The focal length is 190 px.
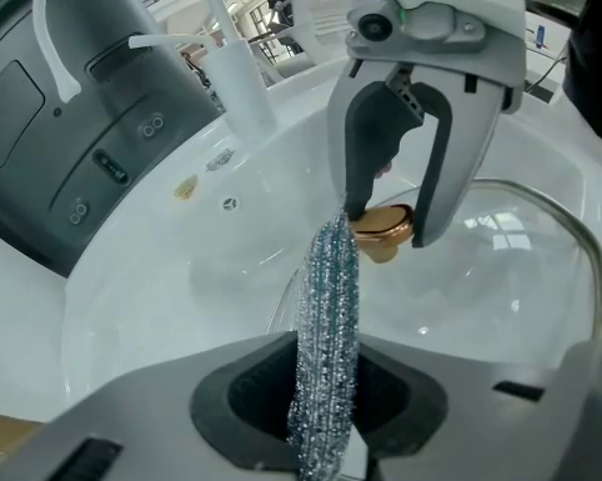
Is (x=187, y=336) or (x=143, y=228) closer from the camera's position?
(x=187, y=336)

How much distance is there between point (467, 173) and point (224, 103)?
235mm

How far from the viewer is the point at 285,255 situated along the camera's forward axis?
284mm

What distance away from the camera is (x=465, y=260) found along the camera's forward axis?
0.595ft

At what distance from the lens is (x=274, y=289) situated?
0.852 feet

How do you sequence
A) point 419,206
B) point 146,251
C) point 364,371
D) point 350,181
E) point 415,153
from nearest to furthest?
1. point 364,371
2. point 419,206
3. point 350,181
4. point 146,251
5. point 415,153

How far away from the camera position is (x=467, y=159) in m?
0.066

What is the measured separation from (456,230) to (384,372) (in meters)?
0.230

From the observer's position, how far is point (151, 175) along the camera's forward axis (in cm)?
22.6

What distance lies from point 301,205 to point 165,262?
202 mm

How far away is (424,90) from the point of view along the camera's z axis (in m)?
0.070

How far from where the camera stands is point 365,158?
120 millimetres

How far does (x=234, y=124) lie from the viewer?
0.200 m

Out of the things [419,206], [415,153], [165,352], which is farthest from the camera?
[415,153]

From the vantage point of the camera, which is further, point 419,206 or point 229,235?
point 229,235

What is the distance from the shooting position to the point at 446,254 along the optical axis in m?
0.198

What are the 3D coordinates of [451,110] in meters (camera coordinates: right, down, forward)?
(0.072, -0.063, 0.063)

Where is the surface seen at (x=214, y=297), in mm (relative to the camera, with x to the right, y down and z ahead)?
(-109, 72, 219)

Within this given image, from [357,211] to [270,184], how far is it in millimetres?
139

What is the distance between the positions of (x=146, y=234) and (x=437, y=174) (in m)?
0.308

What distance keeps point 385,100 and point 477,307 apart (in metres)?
0.225

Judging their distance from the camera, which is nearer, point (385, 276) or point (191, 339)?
point (191, 339)

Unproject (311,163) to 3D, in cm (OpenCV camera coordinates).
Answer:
(1.4, -10.4, 23.9)
